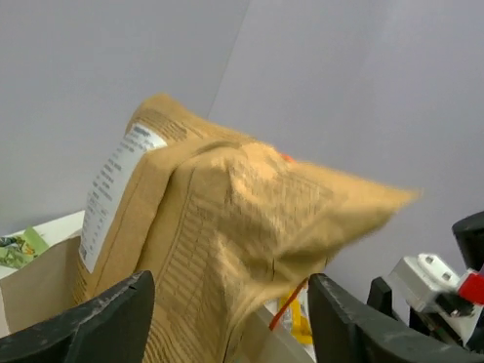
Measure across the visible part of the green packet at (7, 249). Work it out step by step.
Real size ≈ 4.1 cm
Endpoints: (4, 237), (11, 266)
Size in the image = √((11 − 4)² + (266 − 237)²) = 30 px
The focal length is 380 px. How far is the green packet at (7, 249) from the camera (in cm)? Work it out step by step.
Depth = focal length × real size ÷ size in the image = 380 × 4.1 ÷ 30 = 51.9 cm
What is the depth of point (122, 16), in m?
0.497
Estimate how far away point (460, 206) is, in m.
0.608
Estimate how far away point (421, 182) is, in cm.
62.7
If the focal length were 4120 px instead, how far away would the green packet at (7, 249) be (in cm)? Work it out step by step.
Depth = focal length × real size ÷ size in the image = 4120 × 4.1 ÷ 30 = 563.1 cm
